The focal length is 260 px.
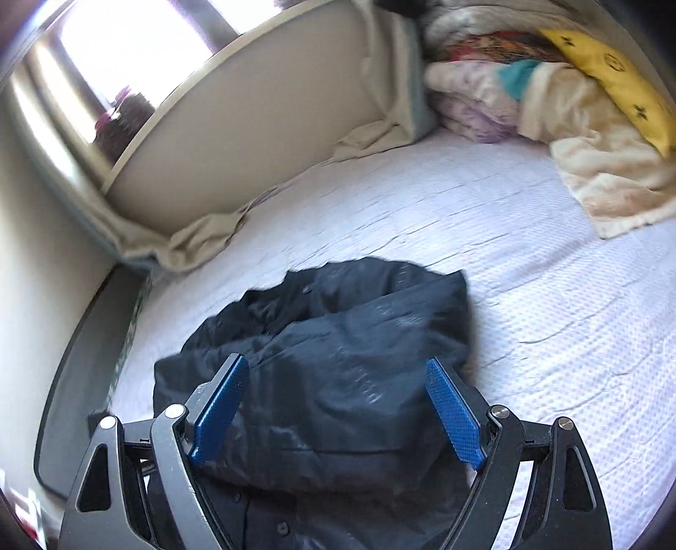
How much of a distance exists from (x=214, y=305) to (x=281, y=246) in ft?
0.693

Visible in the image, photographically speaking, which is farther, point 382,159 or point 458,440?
point 382,159

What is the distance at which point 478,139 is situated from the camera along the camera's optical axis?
432 mm

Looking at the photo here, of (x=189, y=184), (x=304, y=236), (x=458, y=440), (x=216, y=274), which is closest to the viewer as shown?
(x=458, y=440)

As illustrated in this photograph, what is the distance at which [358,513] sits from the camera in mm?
159

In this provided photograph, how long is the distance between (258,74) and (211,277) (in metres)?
0.649

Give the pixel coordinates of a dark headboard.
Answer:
[80,372]

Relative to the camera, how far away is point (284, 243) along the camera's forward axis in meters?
0.568

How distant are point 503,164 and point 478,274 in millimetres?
260

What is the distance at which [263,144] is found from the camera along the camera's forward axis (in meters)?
0.754

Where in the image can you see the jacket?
(338, 372)

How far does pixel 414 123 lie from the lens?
1.776ft

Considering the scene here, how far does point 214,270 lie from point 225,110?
0.526 m

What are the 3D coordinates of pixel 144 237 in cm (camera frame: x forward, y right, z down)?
(82.5, -75.5, -20.1)

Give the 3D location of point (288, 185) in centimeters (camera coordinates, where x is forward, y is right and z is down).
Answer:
(82.4, -15.4, -34.5)

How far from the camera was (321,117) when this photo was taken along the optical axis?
2.327 ft

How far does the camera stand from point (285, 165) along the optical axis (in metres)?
0.817

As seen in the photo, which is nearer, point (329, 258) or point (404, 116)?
point (329, 258)

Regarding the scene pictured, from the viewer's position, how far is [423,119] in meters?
0.533
